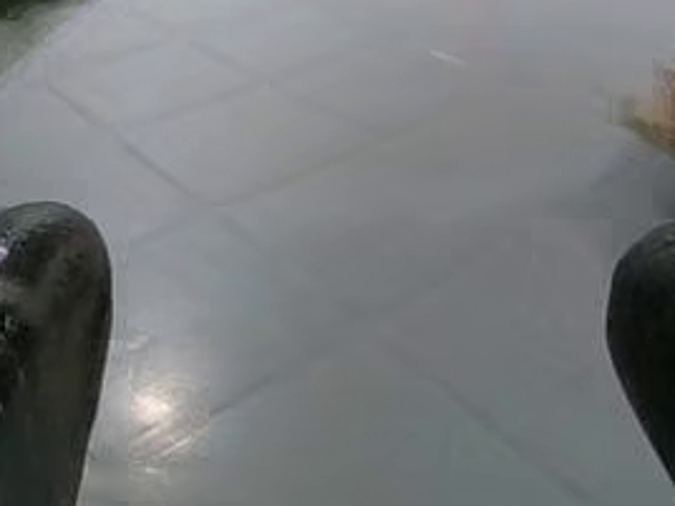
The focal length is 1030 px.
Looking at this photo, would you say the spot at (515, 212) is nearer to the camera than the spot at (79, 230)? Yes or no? No.
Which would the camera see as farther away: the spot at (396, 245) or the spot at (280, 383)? The spot at (396, 245), I'd say.
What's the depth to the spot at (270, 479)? Depth: 26.2 cm.
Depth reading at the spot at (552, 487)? 25.8 cm, roughly.
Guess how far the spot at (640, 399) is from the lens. Around 10.3 cm.
